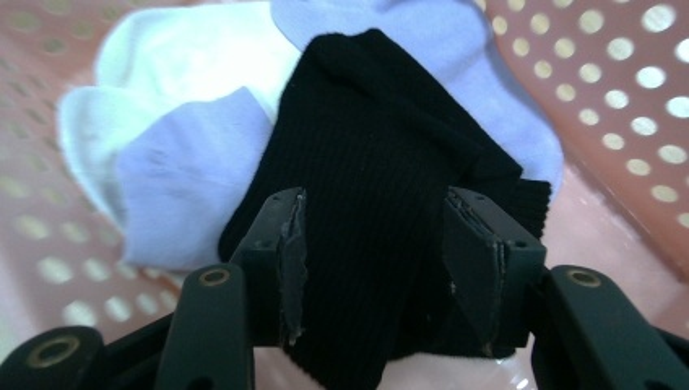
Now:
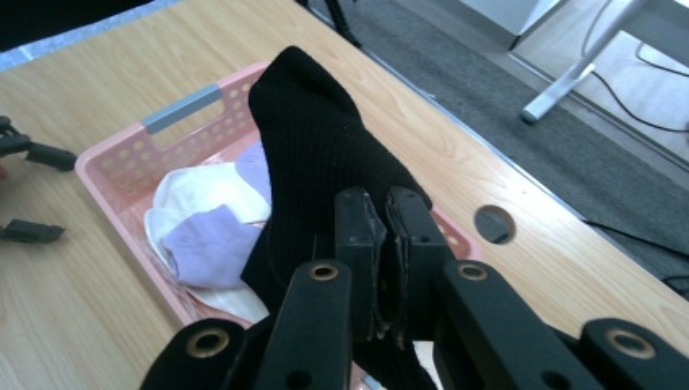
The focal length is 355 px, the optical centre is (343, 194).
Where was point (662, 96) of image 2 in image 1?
out of view
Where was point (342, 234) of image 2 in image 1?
on the gripper
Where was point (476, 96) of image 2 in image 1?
out of view
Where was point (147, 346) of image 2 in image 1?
hidden
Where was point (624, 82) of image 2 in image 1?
out of view
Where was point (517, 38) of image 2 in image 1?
out of view
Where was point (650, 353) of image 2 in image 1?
on the gripper
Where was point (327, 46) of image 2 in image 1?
out of view
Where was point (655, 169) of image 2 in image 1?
out of view
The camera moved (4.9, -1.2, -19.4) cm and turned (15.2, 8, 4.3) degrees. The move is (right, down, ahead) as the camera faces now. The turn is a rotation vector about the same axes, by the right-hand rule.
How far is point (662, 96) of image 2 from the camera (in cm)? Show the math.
Match in image 1: out of view, so can't triangulate
Depth ≈ 142.5 cm
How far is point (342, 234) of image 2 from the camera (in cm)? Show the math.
Match in image 1: it moves with the camera, so can't triangulate
Depth ≈ 8.2 cm
